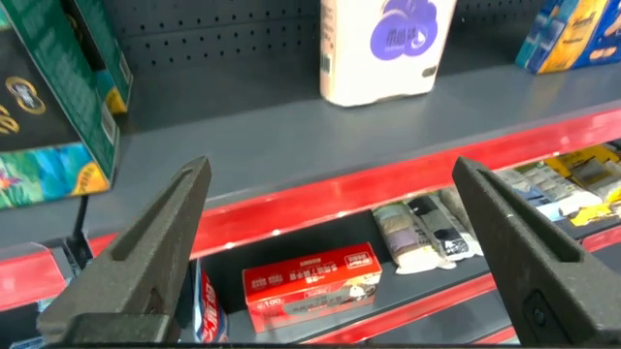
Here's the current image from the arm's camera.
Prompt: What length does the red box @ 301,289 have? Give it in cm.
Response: It's about 23.4 cm long.

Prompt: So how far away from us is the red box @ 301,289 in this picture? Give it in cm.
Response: Close to 53.6 cm.

